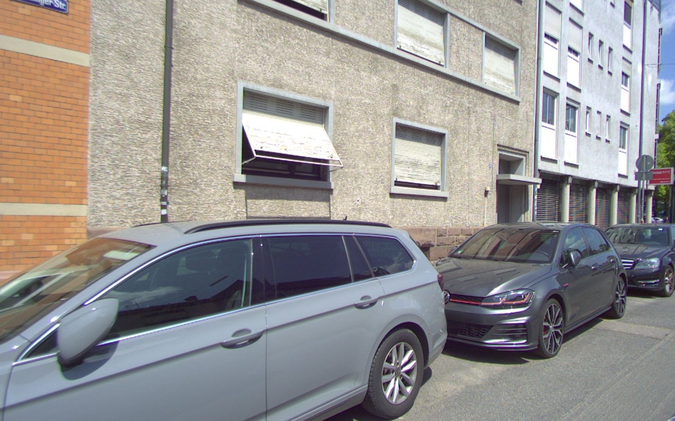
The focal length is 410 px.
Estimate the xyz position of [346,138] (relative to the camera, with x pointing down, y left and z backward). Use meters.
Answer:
(-1.42, -0.19, -8.37)

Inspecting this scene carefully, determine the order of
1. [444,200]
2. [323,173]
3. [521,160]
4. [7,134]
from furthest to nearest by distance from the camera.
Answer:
[521,160]
[444,200]
[323,173]
[7,134]

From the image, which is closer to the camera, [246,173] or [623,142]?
[246,173]

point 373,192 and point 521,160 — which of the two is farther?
point 521,160

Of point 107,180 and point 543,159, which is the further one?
point 543,159

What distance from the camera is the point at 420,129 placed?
9938 mm

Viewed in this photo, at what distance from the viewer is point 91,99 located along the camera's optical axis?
18.7 ft

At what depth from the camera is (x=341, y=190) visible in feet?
27.2

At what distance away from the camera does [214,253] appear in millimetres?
2278

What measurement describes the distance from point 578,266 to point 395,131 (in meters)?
5.35

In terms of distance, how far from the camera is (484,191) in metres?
11.4

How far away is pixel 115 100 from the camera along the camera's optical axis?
5.87 meters

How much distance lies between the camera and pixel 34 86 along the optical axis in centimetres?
534

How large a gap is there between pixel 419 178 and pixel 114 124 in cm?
653

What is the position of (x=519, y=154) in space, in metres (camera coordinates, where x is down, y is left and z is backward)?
(-1.69, -5.69, -12.64)

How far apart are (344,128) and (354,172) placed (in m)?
0.90

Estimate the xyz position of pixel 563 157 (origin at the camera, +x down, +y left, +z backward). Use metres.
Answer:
(-1.81, -7.98, -14.27)

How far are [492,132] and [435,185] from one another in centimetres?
276

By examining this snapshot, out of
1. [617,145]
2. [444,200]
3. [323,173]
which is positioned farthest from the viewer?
[617,145]

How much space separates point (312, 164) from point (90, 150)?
3965mm

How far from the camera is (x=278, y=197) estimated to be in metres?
7.45

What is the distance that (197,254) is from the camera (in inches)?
86.0

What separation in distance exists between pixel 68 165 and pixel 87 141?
0.39m
